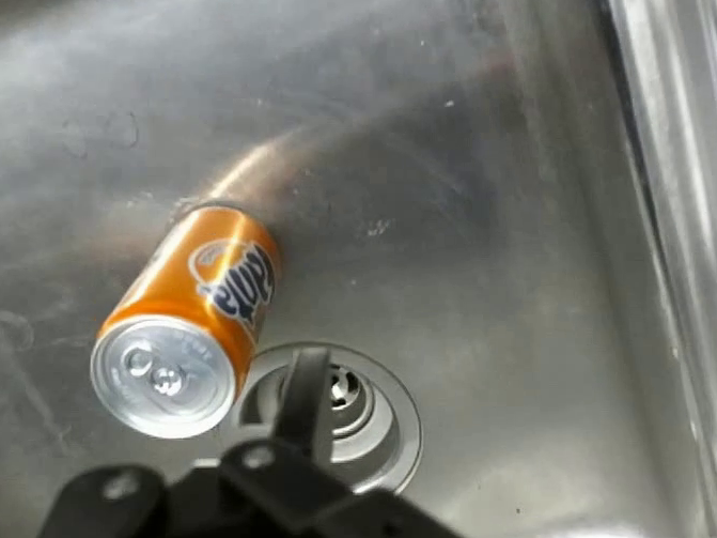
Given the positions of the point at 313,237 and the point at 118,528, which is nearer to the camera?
the point at 118,528

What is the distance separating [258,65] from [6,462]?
264mm

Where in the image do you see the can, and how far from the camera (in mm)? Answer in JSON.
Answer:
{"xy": [189, 303], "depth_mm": 290}

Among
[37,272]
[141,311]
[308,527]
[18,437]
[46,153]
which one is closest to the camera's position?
[308,527]

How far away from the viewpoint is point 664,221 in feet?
0.747

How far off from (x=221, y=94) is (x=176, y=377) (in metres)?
0.132

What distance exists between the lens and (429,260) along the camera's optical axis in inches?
14.83

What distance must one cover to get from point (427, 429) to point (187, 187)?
17.8 cm

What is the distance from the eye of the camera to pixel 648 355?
371mm

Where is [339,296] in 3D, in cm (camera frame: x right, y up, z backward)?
(-0.9, -1.4, -39.0)

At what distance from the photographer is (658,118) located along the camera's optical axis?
0.214 m

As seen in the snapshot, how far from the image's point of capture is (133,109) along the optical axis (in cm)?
35.7

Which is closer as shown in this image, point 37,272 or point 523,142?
point 523,142

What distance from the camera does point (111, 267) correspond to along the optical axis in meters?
0.392

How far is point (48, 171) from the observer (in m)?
0.372

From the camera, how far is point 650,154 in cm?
22.0

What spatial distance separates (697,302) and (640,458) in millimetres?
196

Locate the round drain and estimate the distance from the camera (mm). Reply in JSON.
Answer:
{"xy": [360, 424], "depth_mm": 447}

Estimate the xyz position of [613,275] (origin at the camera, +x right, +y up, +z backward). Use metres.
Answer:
(0.120, -0.003, -0.361)
